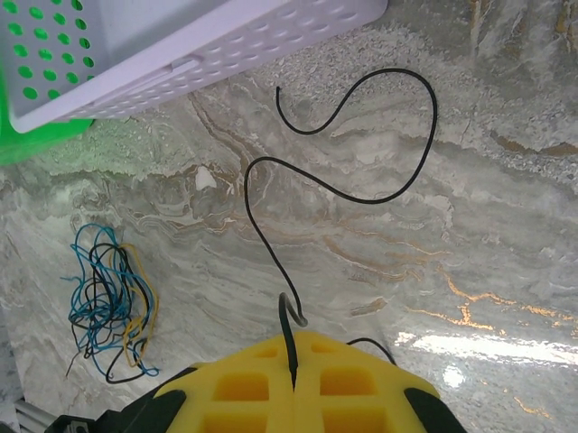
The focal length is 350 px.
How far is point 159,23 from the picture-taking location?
0.849 feet

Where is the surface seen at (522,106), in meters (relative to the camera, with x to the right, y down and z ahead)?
(0.100, -0.047, 0.150)

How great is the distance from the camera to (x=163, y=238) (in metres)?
0.302

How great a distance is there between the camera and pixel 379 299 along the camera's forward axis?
0.202 meters

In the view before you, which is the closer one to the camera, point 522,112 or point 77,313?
point 522,112

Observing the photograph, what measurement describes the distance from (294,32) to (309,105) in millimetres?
50

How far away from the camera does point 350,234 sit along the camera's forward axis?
0.674 ft

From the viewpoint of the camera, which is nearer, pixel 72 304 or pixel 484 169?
pixel 484 169

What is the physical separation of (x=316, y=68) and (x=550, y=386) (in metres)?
0.198

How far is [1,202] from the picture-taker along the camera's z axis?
0.495 metres

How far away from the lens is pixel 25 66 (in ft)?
0.798

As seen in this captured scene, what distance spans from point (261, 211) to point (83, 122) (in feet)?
0.654

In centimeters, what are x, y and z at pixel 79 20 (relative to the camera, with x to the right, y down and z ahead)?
(-16.8, -15.7, 27.8)

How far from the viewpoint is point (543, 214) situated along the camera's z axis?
153 millimetres

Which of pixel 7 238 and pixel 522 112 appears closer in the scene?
pixel 522 112

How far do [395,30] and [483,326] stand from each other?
6.03 inches

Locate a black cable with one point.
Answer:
(404, 188)

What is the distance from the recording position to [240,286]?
262 mm
